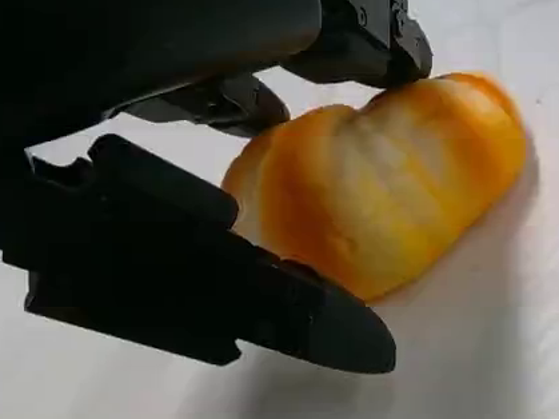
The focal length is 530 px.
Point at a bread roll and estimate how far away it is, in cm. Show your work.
Position in the image: (363, 195)
Edge pixels: (347, 106), (422, 273)
Size in pixels = √((422 - 347)² + (273 - 106)²) = 183 px
Real size ≈ 5.2 cm
Depth = focal length × real size / size in pixels = 530 × 5.2 / 183 = 15.1 cm
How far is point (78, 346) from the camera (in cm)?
22.2
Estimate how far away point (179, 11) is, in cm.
6.7
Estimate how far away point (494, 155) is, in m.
0.153
